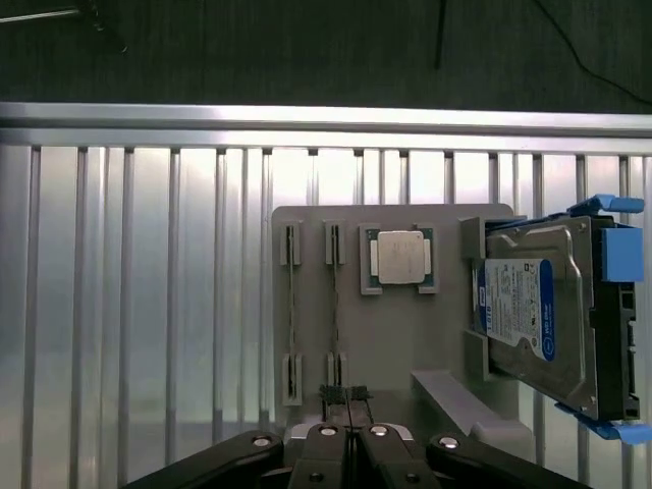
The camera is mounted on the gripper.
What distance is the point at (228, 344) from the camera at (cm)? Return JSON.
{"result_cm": 34.4}
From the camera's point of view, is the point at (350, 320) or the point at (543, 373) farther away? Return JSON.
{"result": "point at (350, 320)"}
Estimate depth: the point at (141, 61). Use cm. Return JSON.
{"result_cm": 118.5}
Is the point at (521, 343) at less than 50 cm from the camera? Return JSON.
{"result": true}
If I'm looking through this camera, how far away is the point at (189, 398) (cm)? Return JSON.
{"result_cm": 34.2}
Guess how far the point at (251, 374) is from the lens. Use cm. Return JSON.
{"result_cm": 34.4}
